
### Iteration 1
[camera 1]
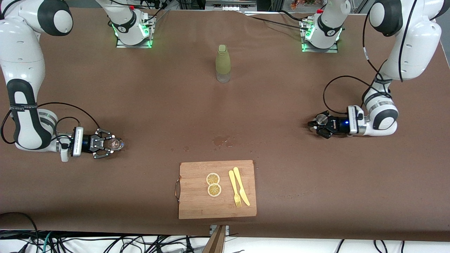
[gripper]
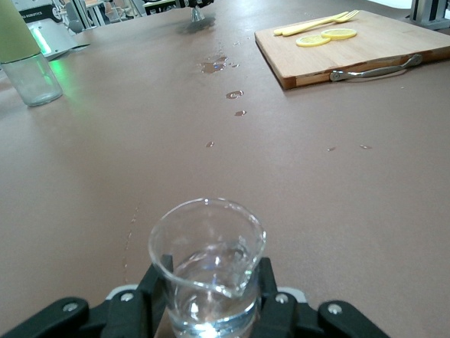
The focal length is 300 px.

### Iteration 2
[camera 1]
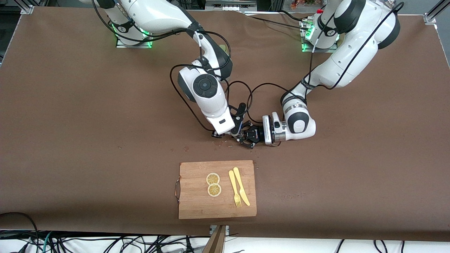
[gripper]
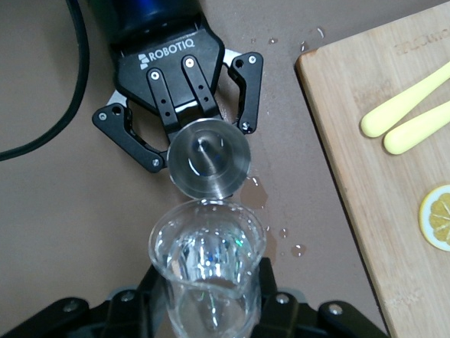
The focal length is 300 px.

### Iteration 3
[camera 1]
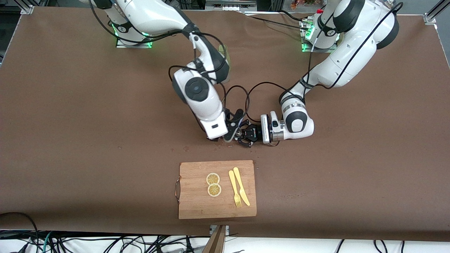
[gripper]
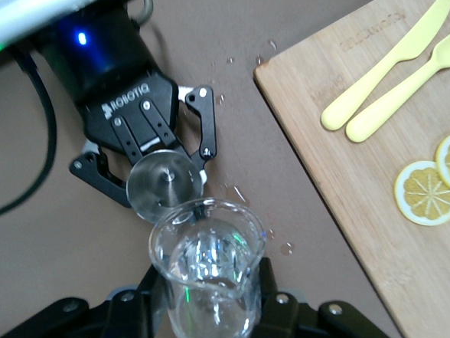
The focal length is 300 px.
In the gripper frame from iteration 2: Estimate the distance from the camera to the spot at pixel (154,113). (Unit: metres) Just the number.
0.181

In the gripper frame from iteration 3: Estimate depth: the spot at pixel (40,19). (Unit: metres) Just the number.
0.155

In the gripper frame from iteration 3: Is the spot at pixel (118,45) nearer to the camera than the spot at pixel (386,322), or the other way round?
spot at pixel (118,45)

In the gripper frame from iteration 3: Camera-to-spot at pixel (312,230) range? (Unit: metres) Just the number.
0.289

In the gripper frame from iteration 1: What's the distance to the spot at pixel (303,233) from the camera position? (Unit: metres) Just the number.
0.191

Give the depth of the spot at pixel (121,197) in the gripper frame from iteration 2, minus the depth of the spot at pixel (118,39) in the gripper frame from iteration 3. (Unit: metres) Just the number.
0.092

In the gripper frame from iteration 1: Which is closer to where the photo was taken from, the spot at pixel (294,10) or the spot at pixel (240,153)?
spot at pixel (240,153)

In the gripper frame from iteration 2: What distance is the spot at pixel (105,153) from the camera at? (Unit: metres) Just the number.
0.283

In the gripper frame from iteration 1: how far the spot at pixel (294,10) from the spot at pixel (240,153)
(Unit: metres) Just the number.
0.759

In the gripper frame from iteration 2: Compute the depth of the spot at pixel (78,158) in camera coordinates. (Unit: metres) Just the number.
0.284

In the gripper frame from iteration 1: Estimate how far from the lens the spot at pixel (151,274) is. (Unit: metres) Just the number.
0.139

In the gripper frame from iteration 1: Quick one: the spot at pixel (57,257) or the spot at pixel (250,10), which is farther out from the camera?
spot at pixel (250,10)

